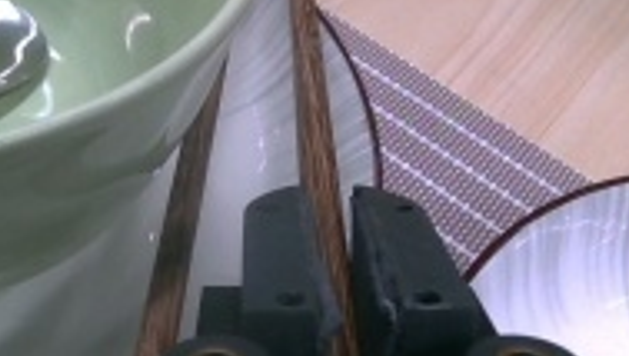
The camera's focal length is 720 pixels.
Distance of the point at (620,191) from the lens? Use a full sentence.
The z-distance from the camera to the point at (620,191) is 14.8 cm.
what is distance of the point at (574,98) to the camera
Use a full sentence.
Looking through the camera, the point at (574,98) is about 23.6 cm away.
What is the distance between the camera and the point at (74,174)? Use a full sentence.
The distance between the lens and the point at (74,174) is 9.2 cm.
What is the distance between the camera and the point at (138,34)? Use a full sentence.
The point at (138,34) appears at a camera distance of 15.6 cm.
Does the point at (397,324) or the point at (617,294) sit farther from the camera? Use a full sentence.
Of the pair the point at (397,324) and the point at (617,294), the one farther out is the point at (617,294).
